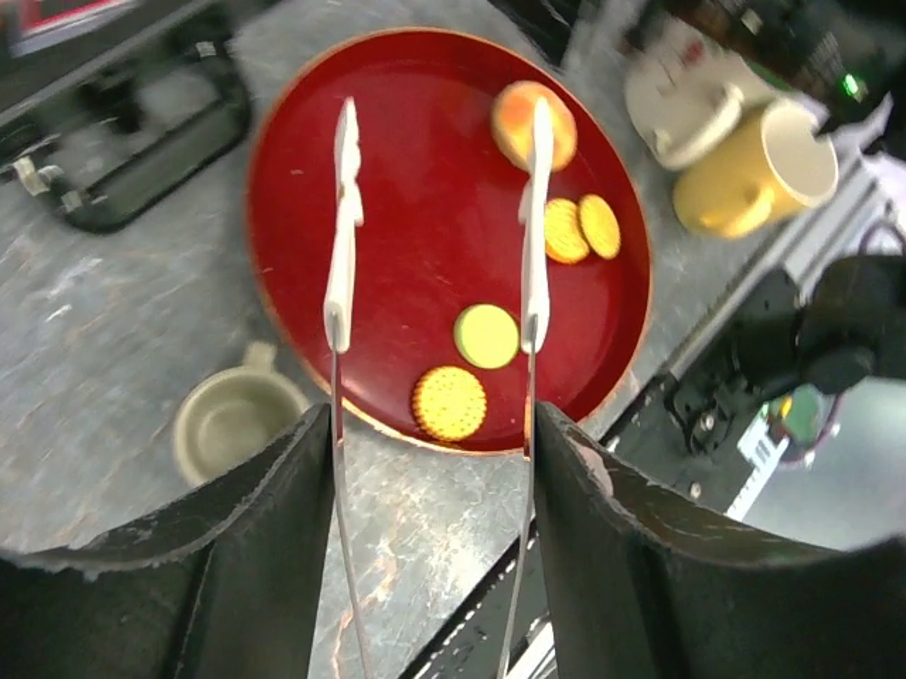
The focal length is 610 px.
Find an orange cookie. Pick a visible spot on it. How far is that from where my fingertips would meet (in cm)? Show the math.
Where the fingertips would meet: pixel (431, 418), depth ≈ 14.9 cm
Orange cookie: pixel (449, 403), depth ≈ 39.5 cm
Forward = object depth − fingertip depth = 39.5 − 14.9 = 24.6 cm
Right of the fingertips ≈ 0.8 cm
Down from the fingertips ≈ 2.2 cm
Total distance = √(forward² + right² + down²) = √(24.6² + 0.8² + 2.2²) = 24.7 cm
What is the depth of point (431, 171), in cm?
43.8
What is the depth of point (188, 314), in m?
0.358
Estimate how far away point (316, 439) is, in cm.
11.8
